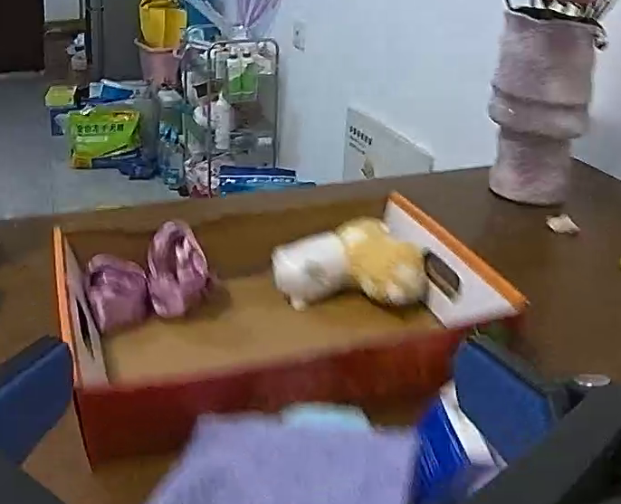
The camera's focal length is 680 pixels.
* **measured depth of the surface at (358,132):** 177 cm
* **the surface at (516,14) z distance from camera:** 76 cm
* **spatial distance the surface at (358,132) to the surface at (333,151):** 22 cm
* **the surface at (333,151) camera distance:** 198 cm
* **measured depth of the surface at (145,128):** 290 cm
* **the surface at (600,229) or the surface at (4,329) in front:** the surface at (4,329)
